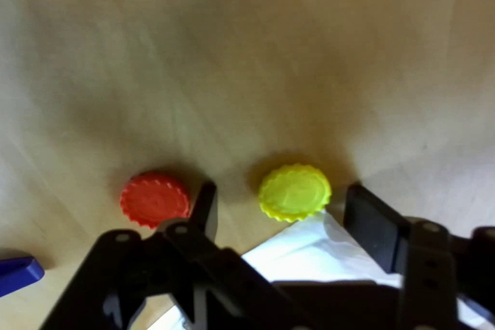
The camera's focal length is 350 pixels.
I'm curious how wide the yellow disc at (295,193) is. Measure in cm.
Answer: 3.2
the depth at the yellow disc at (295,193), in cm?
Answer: 15.5
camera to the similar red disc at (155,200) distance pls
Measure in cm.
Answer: 16.0
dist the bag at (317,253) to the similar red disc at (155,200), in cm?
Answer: 8.3
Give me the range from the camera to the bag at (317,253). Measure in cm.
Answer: 17.3
